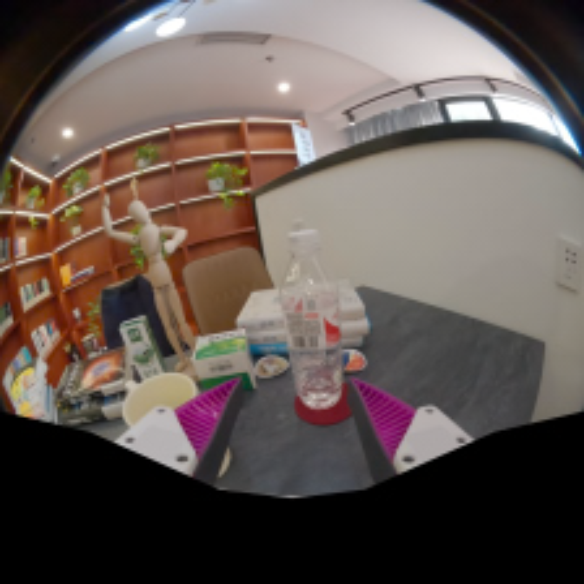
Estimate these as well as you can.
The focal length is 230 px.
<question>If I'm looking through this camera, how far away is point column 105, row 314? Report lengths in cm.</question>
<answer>74.5</answer>
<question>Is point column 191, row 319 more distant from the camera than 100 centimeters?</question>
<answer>yes</answer>
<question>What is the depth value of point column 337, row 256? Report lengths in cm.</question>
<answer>76.6</answer>
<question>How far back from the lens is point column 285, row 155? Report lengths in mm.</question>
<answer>2399</answer>
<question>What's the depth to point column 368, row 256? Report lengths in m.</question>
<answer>0.638</answer>
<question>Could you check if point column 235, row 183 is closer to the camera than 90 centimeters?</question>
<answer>no</answer>
